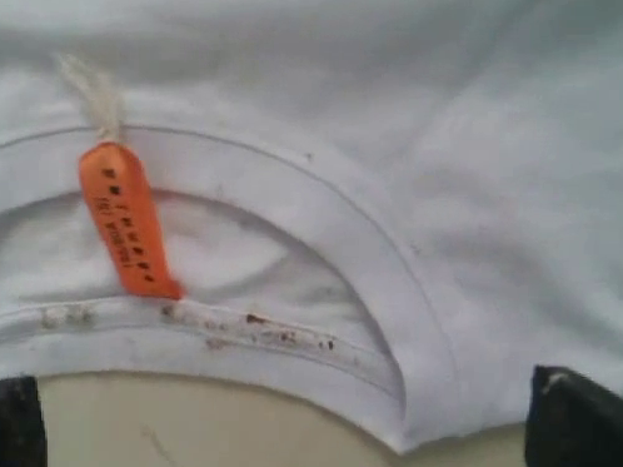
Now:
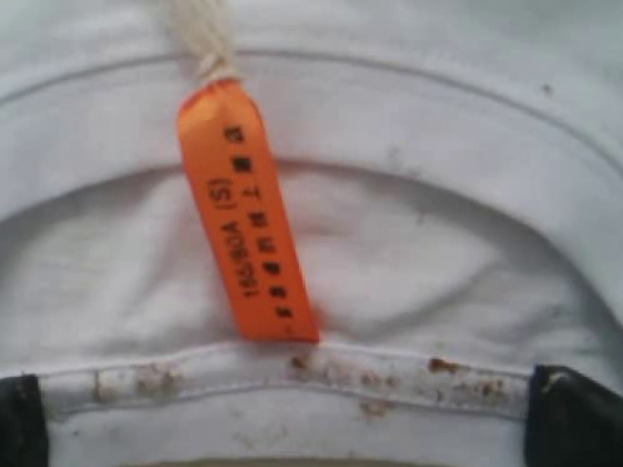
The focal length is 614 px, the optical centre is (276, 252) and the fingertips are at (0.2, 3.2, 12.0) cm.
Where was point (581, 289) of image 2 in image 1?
[340, 278]
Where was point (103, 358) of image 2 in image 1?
[47, 302]
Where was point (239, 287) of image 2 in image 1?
[120, 261]
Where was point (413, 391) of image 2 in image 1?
[237, 334]
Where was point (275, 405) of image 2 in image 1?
[154, 338]
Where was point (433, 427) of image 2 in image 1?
[253, 359]
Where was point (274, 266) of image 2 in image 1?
[139, 249]
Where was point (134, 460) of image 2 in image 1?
[68, 368]
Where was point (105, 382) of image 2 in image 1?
[49, 315]
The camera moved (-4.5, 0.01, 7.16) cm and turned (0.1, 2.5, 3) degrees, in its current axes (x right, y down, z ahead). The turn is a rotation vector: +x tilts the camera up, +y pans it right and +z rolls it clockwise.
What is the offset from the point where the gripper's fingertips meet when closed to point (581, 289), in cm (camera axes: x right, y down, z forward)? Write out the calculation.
In image 1: (340, 278)
Lens distortion: small
Without the rotation = (340, 278) rotated by (-0.1, -2.5, -3) degrees = (314, 276)
Shift in x = 314 - 581 = -267 px
Pixels from centre = 314 - 276 = 38 px
Depth = (focal length · move right - pixels from centre · move ahead) / shift = (614 · (-4.5) - 38 · 7.16) / (-267) = (-2763 - 272.08) / (-267) = -3035.08 / (-267) = 11.4 cm
Right of the camera = (x - centre x) · depth / focal length = (581 - 276) · 11.4 / 614 = 5.7 cm
Down from the camera = (y - centre y) · depth / focal length = (289 - 252) · 11.4 / 614 = 0.7 cm
Offset = (right, down, depth) - fingertips = (5.7, 0.7, 11.4) - (0.2, 3.2, 12.0) = (5.5, -2.5, -0.6) cm
Would closing now pinch that exact spot? no
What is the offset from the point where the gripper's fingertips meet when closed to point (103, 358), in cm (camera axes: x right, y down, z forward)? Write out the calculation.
In image 1: (47, 302)
Lens distortion: small
Without the rotation = (47, 302) rotated by (-0.1, -2.5, -3) degrees = (19, 317)
Shift in x = 19 - 103 = -84 px
Pixels from centre = 19 - 276 = -257 px
Depth = (focal length · move right - pixels from centre · move ahead) / shift = (614 · (-4.5) - (-257) · 7.16) / (-84) = (-2763 - (-1840.12)) / (-84) = -922.88 / (-84) = 11.0 cm
Right of the camera = (x - centre x) · depth / focal length = (103 - 276) · 11.0 / 614 = -3.1 cm
Down from the camera = (y - centre y) · depth / focal length = (358 - 252) · 11.0 / 614 = 1.9 cm
Offset = (right, down, depth) - fingertips = (-3.1, 1.9, 11.0) - (0.2, 3.2, 12.0) = (-3.3, -1.3, -1.0) cm
Would closing now pinch that exact spot? maybe
